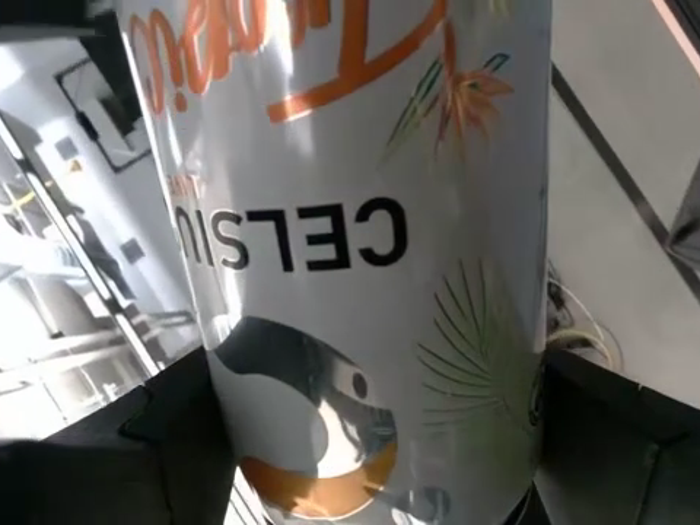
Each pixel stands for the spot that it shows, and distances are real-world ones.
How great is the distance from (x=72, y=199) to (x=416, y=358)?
3213mm

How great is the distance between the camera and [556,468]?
0.269 ft

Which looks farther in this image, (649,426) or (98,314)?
(98,314)

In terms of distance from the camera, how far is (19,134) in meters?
2.70

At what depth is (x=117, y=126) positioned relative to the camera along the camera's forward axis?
9.042 feet

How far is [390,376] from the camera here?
6.2 cm

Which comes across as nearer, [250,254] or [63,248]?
[250,254]

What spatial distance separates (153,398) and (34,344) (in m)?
3.38

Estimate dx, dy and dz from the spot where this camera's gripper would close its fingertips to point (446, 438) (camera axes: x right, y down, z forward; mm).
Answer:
(8, 4, -44)

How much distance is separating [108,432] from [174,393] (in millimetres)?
13

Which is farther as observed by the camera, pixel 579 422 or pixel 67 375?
pixel 67 375

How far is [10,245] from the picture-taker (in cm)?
273.9

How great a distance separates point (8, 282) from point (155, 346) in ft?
3.12

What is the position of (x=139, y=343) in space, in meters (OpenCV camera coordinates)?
(-1.323, 0.507, 2.898)

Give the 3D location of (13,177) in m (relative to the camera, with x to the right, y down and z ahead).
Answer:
(-1.999, -0.508, 2.711)

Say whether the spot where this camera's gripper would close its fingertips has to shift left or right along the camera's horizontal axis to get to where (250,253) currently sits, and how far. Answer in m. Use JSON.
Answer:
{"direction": "left", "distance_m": 0.019}

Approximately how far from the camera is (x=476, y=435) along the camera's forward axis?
6.8 cm

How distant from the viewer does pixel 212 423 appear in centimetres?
7.5

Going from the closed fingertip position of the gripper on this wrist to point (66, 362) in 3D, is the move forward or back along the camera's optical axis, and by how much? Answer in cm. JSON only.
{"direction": "forward", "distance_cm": 273.2}

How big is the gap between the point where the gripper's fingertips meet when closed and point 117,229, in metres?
3.07

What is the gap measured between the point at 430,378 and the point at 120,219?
310.5 cm

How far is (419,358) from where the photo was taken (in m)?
0.06

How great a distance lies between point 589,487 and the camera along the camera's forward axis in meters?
0.07

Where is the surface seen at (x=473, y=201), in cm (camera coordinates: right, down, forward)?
(1.5, -0.7, 5.9)

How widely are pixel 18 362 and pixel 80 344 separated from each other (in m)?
0.39
